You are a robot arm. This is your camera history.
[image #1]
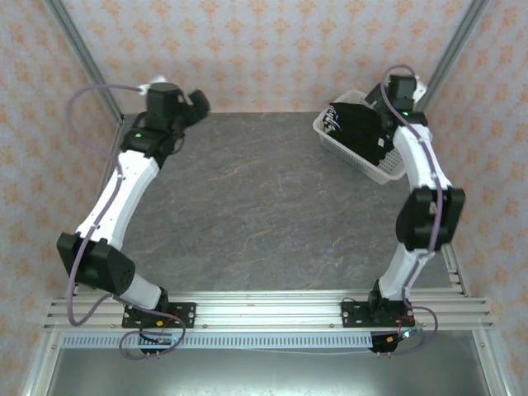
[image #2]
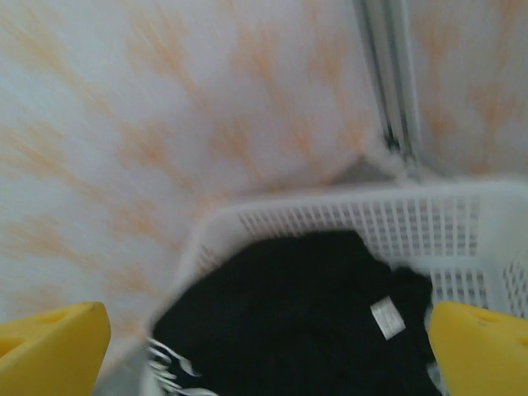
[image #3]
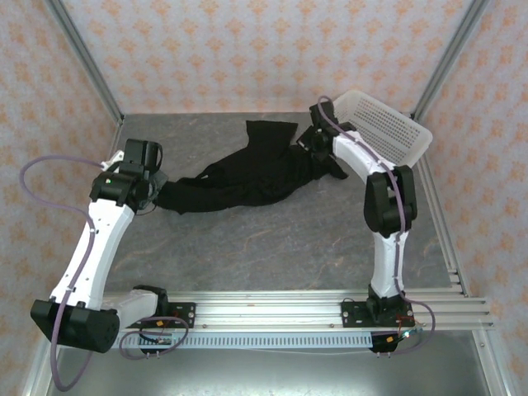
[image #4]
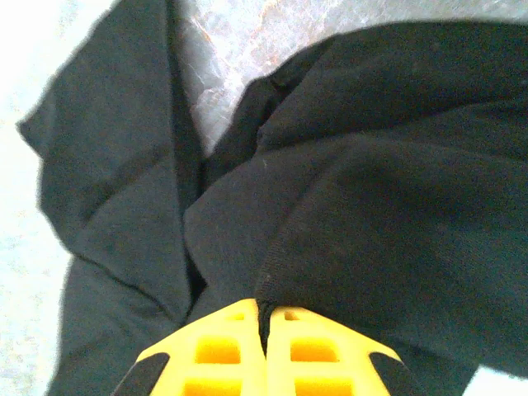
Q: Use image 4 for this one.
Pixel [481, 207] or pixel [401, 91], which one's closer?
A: Pixel [481, 207]
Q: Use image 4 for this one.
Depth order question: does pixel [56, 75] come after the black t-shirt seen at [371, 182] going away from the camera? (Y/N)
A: Y
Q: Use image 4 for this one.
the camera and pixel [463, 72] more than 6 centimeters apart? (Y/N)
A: Y
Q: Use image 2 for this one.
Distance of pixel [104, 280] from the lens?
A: 38.6 centimeters
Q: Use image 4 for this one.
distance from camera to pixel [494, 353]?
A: 10.8 centimeters
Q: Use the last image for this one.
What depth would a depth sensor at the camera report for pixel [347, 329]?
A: 7.2 centimeters
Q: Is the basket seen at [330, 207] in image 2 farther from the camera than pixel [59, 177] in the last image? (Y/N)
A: Y
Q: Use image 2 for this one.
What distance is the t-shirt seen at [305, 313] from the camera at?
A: 30.0 centimeters
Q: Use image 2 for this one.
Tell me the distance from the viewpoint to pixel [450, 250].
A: 33.5 centimeters
